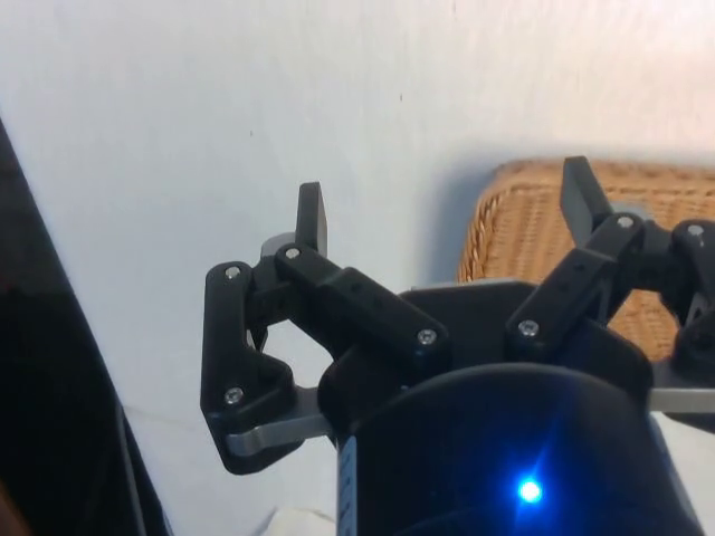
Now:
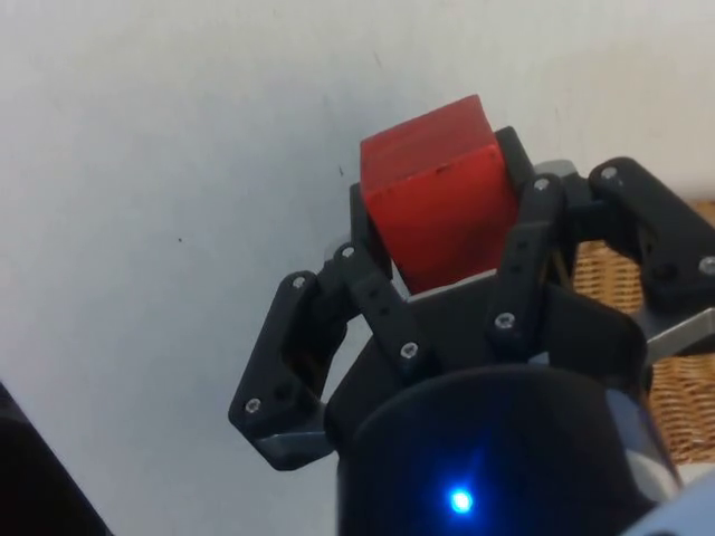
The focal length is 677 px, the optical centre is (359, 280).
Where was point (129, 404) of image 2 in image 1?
[166, 272]
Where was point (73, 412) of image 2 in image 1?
[112, 273]
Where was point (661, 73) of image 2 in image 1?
[659, 67]
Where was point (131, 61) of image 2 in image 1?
out of view
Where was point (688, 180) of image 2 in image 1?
[657, 151]
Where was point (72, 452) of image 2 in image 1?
[100, 309]
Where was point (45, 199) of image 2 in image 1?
[144, 81]
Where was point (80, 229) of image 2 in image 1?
[168, 113]
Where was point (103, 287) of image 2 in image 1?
[173, 166]
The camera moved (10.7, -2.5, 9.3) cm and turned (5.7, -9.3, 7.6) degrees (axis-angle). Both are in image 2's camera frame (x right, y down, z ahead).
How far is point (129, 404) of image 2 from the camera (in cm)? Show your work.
In image 1: (166, 272)
Lens distortion: small
Without the rotation = (166, 272) rotated by (-5.7, 9.3, -7.6) degrees = (285, 356)
Shift in x = 285 - 129 = 156 px
Pixels from centre = 285 - 359 = -74 px
Depth = (focal length · move right - pixels from centre · move ahead) / shift = (677 · 10.7 - (-74) · 9.3) / 156 = (7243.9 - (-688.2)) / 156 = 7932.1 / 156 = 50.8 cm
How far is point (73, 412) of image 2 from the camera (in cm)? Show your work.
In image 1: (112, 273)
Lens distortion: small
Without the rotation = (112, 273) rotated by (-5.7, 9.3, -7.6) degrees = (235, 364)
Shift in x = 235 - 73 = 162 px
Pixels from centre = 235 - 359 = -124 px
Depth = (focal length · move right - pixels from centre · move ahead) / shift = (677 · 10.7 - (-124) · 9.3) / 162 = (7243.9 - (-1153.2)) / 162 = 8397.1 / 162 = 51.8 cm
